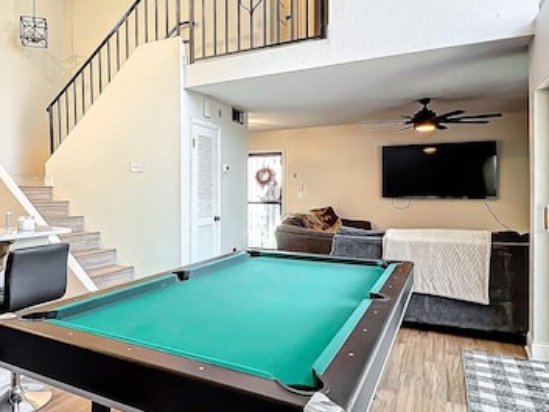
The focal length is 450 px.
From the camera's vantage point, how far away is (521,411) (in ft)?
10.2

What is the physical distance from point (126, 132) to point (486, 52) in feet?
11.9

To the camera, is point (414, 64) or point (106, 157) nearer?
point (414, 64)

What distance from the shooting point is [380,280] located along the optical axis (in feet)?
8.38

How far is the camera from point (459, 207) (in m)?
7.69

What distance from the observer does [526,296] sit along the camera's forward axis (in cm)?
446

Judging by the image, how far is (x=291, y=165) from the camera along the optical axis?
8.64 meters

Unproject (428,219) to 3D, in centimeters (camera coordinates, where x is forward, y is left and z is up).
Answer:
(787, -241, -20)

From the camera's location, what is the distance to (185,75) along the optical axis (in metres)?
4.76

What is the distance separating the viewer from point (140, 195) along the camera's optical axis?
493 cm

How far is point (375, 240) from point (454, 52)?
75.1 inches

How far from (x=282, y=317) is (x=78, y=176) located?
4.29 metres

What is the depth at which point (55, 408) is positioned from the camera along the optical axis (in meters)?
2.64

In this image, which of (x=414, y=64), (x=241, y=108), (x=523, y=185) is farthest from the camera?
(x=523, y=185)

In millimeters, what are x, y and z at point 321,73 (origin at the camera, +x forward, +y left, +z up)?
(4372, -413, 1277)

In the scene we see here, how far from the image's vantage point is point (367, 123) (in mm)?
8015

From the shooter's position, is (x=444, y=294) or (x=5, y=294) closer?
(x=5, y=294)

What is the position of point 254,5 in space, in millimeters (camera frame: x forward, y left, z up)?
(5614, 286, 2566)

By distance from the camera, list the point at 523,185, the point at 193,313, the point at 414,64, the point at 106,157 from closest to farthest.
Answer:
the point at 193,313 < the point at 414,64 < the point at 106,157 < the point at 523,185

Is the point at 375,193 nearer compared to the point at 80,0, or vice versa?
the point at 80,0

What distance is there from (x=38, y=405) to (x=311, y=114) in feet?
17.5

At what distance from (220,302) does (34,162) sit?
224 inches

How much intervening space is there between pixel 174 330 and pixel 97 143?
4177mm
